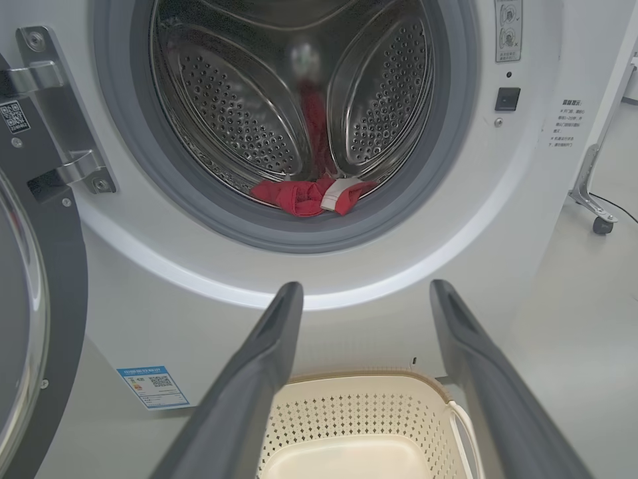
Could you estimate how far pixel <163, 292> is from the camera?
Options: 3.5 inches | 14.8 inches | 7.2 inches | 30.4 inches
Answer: 14.8 inches
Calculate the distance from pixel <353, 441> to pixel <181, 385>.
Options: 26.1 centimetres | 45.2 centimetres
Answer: 26.1 centimetres
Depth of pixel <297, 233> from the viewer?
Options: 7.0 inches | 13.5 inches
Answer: 13.5 inches
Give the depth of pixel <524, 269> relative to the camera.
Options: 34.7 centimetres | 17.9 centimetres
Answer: 34.7 centimetres
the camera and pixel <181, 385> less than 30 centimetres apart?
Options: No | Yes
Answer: No
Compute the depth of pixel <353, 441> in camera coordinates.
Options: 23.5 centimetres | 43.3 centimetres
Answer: 43.3 centimetres
